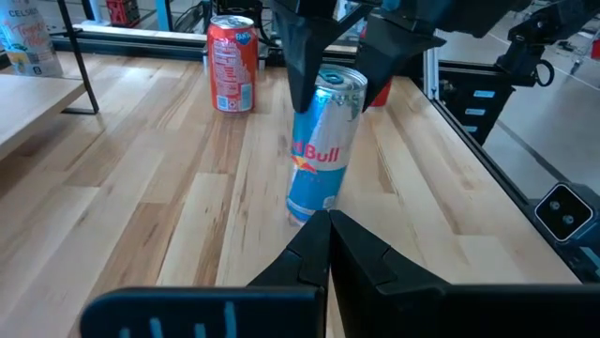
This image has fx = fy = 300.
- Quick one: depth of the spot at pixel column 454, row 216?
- roughly 31.9 cm
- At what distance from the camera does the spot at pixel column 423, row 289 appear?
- roughly 4.2 cm
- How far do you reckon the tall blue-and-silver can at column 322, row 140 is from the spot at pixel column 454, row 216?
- roughly 18.2 cm
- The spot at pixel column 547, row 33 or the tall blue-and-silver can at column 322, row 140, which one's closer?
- the tall blue-and-silver can at column 322, row 140
